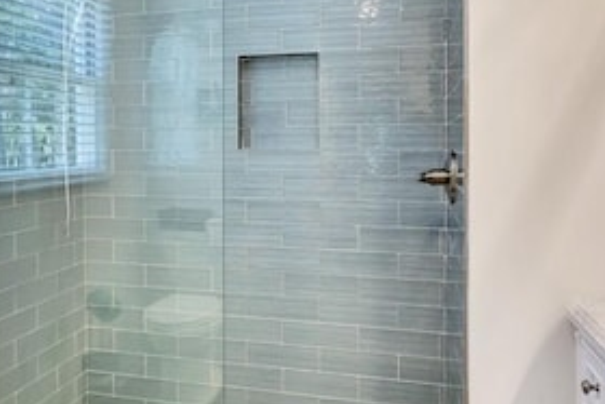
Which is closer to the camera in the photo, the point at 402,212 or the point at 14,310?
the point at 14,310

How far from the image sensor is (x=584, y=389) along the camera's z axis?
175cm

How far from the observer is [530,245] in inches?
73.9

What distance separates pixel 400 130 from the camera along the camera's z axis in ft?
9.50

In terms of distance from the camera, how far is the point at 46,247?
2599mm

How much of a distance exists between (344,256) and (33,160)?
139 centimetres

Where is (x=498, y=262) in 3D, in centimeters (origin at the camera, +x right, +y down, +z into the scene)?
(50, 15, 189)

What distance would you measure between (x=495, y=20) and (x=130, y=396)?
1911mm

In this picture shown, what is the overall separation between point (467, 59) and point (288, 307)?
5.02 feet

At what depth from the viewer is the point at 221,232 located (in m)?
2.55

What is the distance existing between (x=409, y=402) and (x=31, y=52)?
214cm

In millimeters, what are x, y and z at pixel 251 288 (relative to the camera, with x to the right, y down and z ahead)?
(-245, 389, 3039)

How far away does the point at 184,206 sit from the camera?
8.28 feet

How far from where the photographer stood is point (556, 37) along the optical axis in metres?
1.83

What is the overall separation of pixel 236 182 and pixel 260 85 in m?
0.45

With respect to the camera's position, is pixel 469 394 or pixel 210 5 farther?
pixel 210 5

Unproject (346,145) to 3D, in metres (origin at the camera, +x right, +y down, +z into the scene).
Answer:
(0.17, -0.25, 2.94)

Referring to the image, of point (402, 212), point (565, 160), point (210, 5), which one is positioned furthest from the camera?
point (402, 212)

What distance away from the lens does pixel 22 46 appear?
2.40 m

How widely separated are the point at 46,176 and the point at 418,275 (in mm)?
1606

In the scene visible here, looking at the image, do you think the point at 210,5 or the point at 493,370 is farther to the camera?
the point at 210,5

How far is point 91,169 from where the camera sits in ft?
8.57

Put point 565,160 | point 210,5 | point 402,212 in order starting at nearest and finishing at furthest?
point 565,160 < point 210,5 < point 402,212
